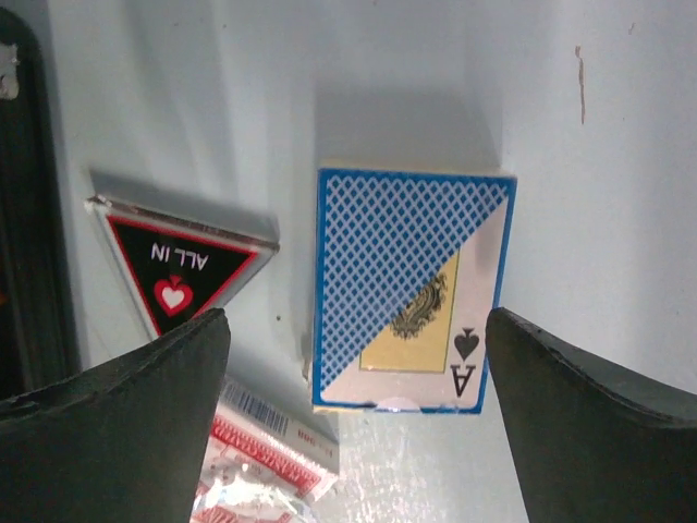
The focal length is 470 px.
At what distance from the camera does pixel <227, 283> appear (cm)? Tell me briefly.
18 cm or so.
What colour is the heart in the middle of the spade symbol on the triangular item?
The heart is white.
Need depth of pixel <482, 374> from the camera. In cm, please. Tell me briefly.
Close to 17 cm.
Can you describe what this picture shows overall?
Several items lie on a pale, smooth surface, including a boxed deck of playing cards, a triangular piece with writing on it, and a packet at the bottom. A long dark object runs along the left side. Two dark gripper fingers reach in from the lower corners.
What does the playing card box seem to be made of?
Thin printed cardboard.
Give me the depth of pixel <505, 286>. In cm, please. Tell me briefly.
Roughly 18 cm from the viewpoint.
